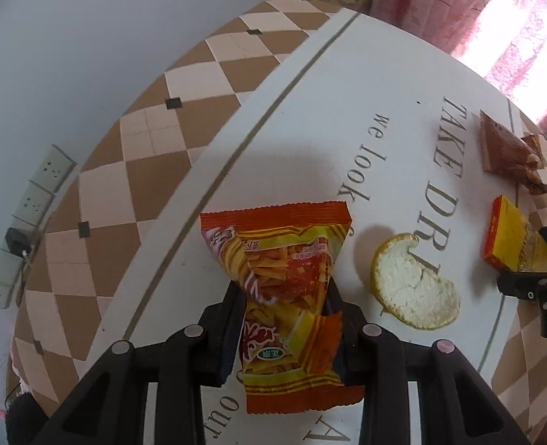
- Need depth of the spot at pixel (354,34) from the camera.
- Approximately 0.188m.
- What's the spatial distance between the white tablecloth seen at (308,113) and the orange-and-yellow snack packet seen at (279,268)?
- Roughly 0.111m in a straight line.
- depth of the orange-and-yellow snack packet seen at (279,268)
- Approximately 0.089m.
- Depth reading at the white tablecloth seen at (308,113)?
- Roughly 0.154m.
- How far is the spot at pixel (208,165) away from the spot at pixel (161,38)?
- About 0.549m.
- I'd like the distance from the camera to the spot at pixel (415,369).
- 0.061m or so.
